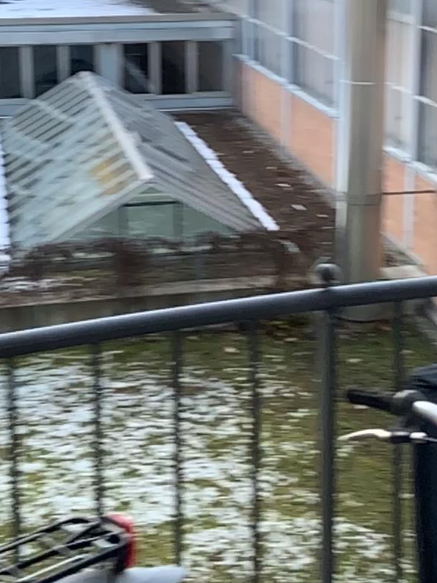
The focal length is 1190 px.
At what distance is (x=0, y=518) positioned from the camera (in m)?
1.73

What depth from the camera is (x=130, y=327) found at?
1.76m

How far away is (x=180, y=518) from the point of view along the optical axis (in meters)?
1.87

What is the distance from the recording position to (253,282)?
1.83 m

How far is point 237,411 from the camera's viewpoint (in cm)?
187
